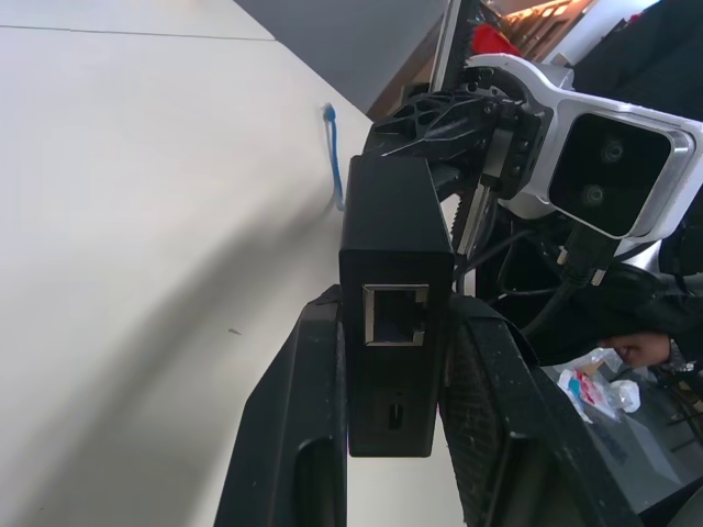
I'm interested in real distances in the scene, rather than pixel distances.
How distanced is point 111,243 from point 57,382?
7.4 centimetres

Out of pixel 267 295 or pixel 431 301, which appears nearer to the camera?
pixel 431 301

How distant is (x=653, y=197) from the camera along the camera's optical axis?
0.468 ft

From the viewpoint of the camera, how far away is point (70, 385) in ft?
0.493

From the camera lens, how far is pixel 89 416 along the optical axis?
0.485 ft

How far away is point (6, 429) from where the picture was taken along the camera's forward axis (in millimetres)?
131

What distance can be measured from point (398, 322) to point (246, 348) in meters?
0.144

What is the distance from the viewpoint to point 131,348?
0.173 metres

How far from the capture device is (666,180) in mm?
139

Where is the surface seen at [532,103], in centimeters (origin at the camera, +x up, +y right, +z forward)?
(6.2, 7.0, 16.6)

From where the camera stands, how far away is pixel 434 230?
3.24 inches

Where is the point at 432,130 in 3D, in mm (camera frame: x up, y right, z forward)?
(46, 27, 147)

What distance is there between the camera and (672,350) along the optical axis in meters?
0.901

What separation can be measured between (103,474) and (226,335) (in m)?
0.079

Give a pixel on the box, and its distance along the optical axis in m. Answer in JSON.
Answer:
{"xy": [395, 298], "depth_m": 0.080}

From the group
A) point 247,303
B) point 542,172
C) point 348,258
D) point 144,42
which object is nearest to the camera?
point 348,258

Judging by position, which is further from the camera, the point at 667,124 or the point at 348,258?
the point at 667,124

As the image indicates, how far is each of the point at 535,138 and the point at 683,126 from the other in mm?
44
